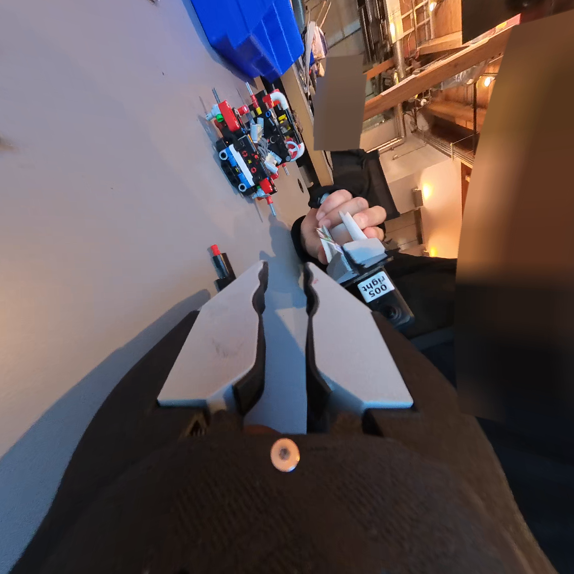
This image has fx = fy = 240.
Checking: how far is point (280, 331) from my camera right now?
About 24.4 centimetres.
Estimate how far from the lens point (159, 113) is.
About 16.6 centimetres.
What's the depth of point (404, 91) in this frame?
About 306.5 centimetres.
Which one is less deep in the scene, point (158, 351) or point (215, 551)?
Point (215, 551).
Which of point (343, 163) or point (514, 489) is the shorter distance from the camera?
Point (514, 489).
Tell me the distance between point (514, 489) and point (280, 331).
About 23.7 centimetres.
